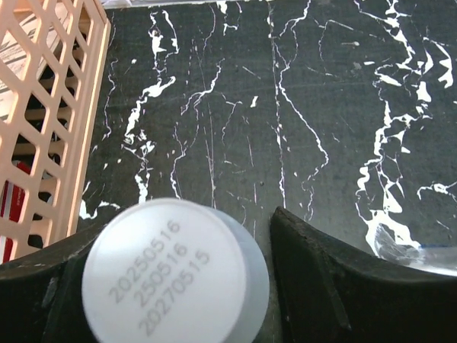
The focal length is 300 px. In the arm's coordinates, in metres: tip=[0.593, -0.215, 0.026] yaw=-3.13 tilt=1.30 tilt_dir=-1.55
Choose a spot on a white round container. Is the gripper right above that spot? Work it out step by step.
White round container: pixel (175, 286)
Going straight down, the gripper lands at: (205, 218)
Error right in the picture: about -0.001 m
Error up in the picture: about -0.039 m
Picture right, in the arm's axes = (cos(yaw), sin(yaw)) = (cos(-3.13), sin(-3.13)) = (-1.000, -0.012)
Picture up, in the arm's axes = (-sin(yaw), cos(yaw)) = (0.012, -1.000)
Move = error right * picture right + error up * picture up = -0.001 * (-1.000, -0.012) + (-0.039) * (0.012, -1.000) = (0.001, 0.039) m
Goal = tip + move = (0.593, -0.215) + (0.001, 0.039) = (0.594, -0.176) m
Length of the move = sqrt(0.001^2 + 0.039^2) = 0.039 m
Lined up (within 0.02 m)? 0.039 >= 0.02, so no
